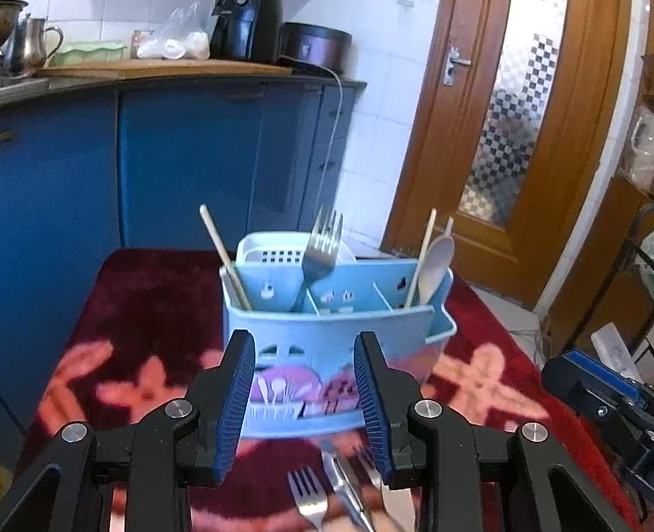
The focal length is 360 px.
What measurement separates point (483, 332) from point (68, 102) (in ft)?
2.302

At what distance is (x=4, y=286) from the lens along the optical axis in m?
0.397

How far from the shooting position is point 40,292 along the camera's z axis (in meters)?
0.473

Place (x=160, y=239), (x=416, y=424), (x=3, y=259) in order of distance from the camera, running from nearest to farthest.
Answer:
(x=416, y=424) < (x=3, y=259) < (x=160, y=239)

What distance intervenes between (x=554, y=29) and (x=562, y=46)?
8.3 cm

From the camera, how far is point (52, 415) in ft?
0.738

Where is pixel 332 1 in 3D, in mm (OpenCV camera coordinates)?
(45, -1225, 1339)

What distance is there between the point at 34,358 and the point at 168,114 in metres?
0.546

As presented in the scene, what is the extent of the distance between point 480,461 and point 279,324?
0.538 feet

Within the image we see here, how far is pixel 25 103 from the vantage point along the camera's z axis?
32.7cm

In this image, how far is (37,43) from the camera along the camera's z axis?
0.510 metres

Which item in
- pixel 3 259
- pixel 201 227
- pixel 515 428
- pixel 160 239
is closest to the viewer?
pixel 515 428

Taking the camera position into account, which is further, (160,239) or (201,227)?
(201,227)

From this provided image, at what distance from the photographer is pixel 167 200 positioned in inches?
28.04

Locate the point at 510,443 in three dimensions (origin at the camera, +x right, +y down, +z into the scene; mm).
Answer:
(43, 42, 69)

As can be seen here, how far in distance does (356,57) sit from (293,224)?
0.831 metres

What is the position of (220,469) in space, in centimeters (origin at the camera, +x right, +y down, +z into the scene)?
(-2.3, 4.6, 7.0)

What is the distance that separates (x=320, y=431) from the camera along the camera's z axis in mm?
293

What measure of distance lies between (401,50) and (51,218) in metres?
1.472

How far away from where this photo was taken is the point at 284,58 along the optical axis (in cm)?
126.8

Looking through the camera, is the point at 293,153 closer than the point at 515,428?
No

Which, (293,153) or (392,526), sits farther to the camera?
(293,153)

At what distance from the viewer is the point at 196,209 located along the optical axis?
2.700ft
